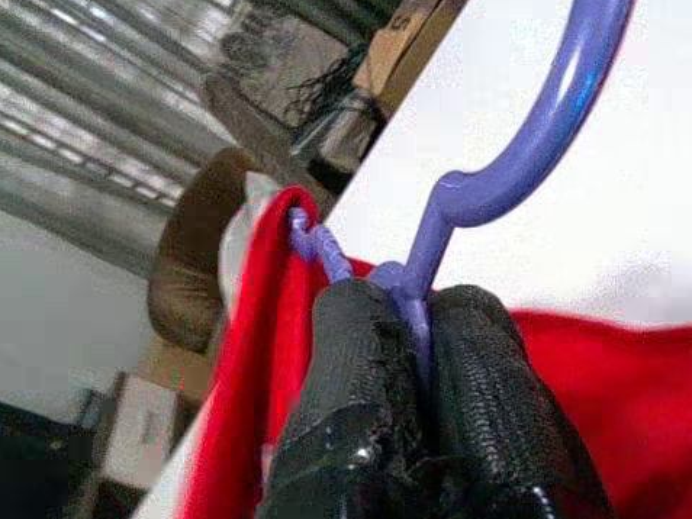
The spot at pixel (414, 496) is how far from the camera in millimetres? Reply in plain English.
The depth is 59 millimeters.
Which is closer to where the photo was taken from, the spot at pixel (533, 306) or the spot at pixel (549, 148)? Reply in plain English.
It's the spot at pixel (549, 148).
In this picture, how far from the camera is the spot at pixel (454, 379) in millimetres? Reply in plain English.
70 millimeters.
